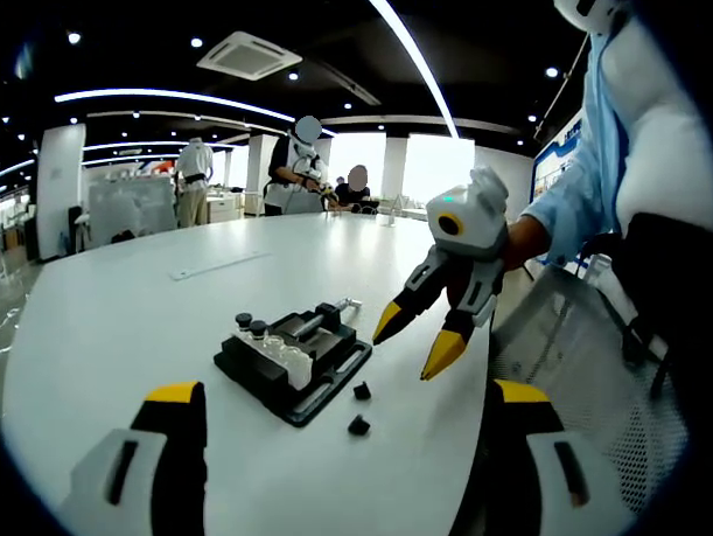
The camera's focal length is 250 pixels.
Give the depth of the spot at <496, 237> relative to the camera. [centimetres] ~20.1 cm
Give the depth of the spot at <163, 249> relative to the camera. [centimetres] ~60.6 cm
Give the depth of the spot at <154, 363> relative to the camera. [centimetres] ~20.1 cm
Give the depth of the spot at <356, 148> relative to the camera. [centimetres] ~545.7 cm
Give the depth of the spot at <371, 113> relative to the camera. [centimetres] ~421.9 cm
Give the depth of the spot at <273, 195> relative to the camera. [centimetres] ~158.5 cm
